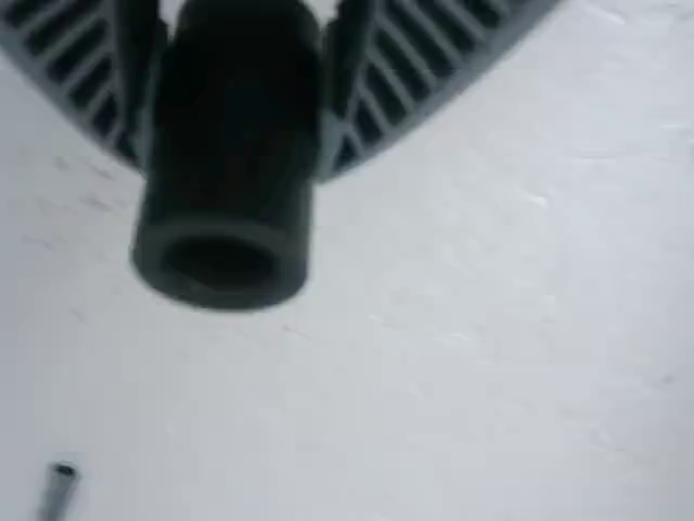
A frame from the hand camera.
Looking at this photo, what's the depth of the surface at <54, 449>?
24 centimetres

